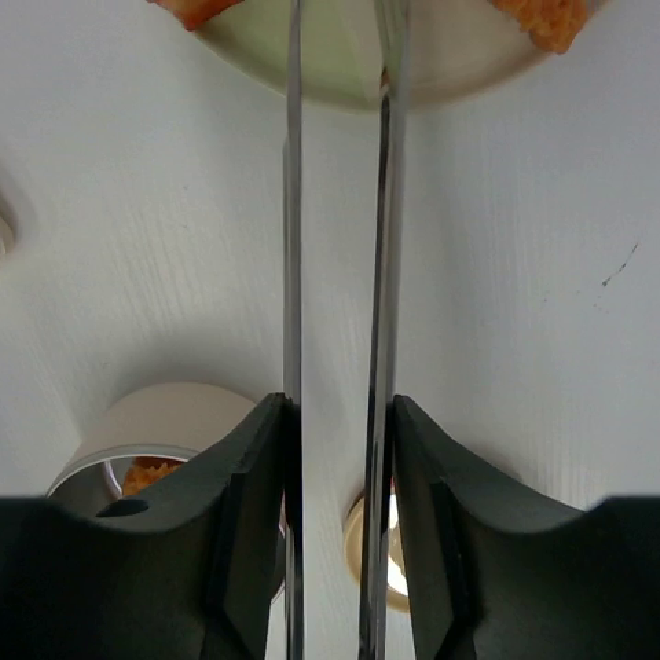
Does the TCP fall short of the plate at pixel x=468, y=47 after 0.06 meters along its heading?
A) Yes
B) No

A

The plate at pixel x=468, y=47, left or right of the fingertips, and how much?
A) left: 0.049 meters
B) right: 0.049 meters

B

